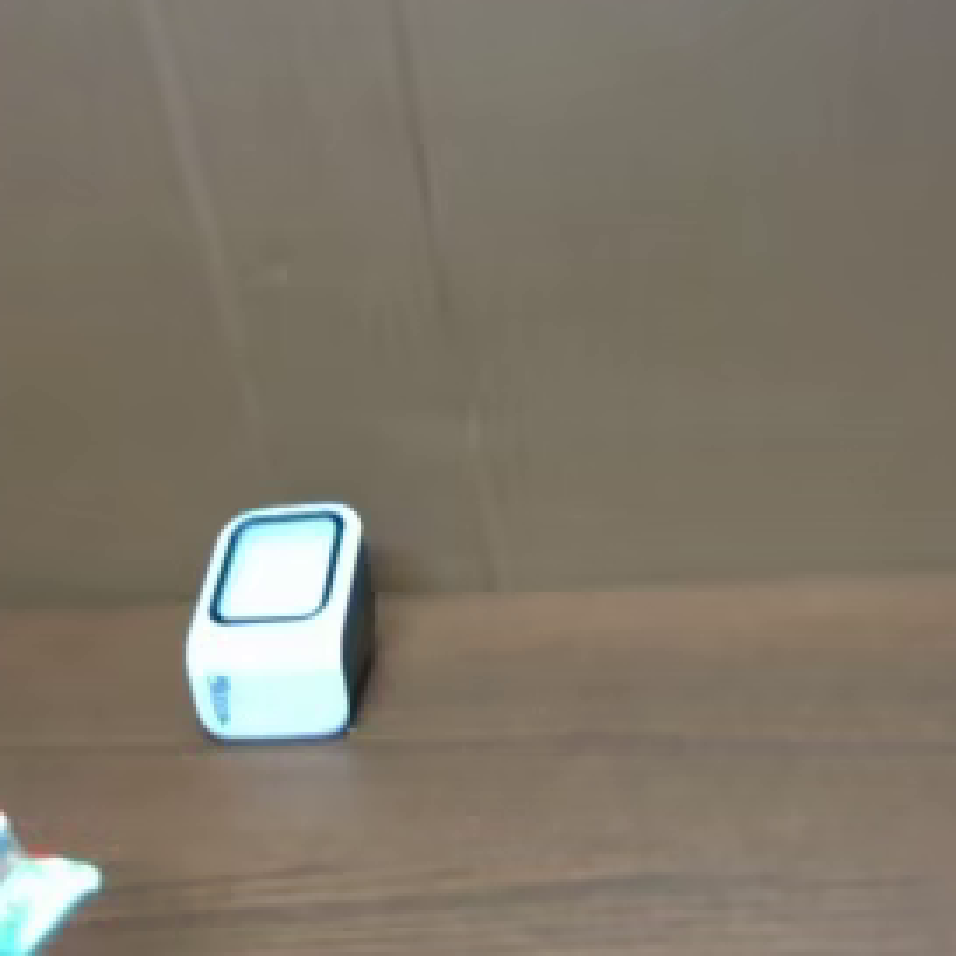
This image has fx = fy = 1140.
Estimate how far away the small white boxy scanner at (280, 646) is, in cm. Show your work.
Real span ≈ 13.7 cm
Opposite edges: (280, 509), (280, 737)
Span in pixels = 737 − 509 = 228 px
Depth = focal length × real span ÷ span in pixels = 1140 × 13.7 ÷ 228 = 68.5 cm
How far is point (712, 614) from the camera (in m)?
0.674
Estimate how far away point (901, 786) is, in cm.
51.5
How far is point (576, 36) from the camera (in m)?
0.583
